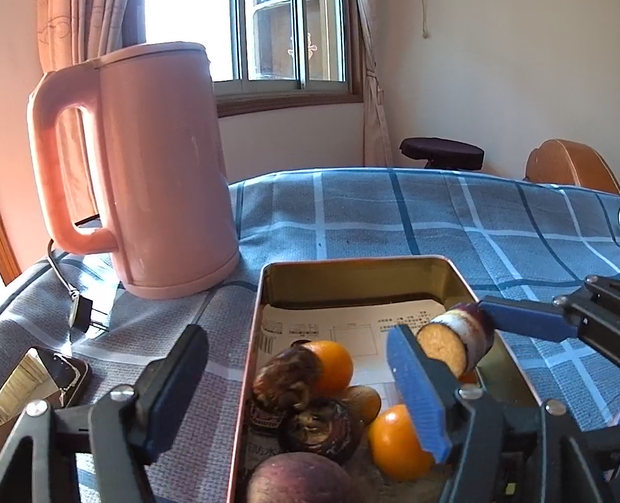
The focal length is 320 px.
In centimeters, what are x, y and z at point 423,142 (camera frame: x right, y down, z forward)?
(80.1, -76.4, 203.5)

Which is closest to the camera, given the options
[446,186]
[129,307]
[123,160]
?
[123,160]

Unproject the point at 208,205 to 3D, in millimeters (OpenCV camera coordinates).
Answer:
(-94, -43, 280)

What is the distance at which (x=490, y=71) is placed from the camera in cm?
182.4

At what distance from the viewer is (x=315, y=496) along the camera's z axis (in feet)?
0.286

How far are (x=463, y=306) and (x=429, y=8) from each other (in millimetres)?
2699

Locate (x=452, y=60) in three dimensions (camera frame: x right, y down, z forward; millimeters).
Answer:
(1121, -1461, 1941)

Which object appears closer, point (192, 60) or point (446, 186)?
point (192, 60)

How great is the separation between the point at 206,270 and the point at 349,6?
2.383 m

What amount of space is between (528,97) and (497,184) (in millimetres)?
2186

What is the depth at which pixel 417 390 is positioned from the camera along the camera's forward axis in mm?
91

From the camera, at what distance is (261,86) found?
1.376m

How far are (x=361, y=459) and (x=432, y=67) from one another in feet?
8.654

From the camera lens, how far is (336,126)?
1.980 m

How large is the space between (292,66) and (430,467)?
6.282 feet

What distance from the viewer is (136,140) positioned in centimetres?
21.5

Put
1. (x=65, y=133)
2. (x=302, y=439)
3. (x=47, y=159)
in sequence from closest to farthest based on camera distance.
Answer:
(x=302, y=439)
(x=47, y=159)
(x=65, y=133)

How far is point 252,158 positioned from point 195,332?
53.91 inches

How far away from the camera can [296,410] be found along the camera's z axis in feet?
0.475

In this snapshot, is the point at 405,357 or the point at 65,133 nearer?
the point at 405,357

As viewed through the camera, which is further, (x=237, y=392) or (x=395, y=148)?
(x=395, y=148)

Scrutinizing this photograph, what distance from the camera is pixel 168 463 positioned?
5.21 inches

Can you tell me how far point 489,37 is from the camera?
1693mm
